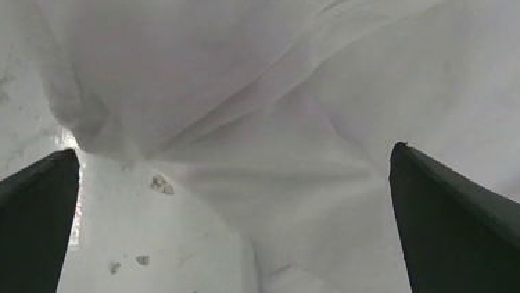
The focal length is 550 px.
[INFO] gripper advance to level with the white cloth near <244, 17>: 82 mm.
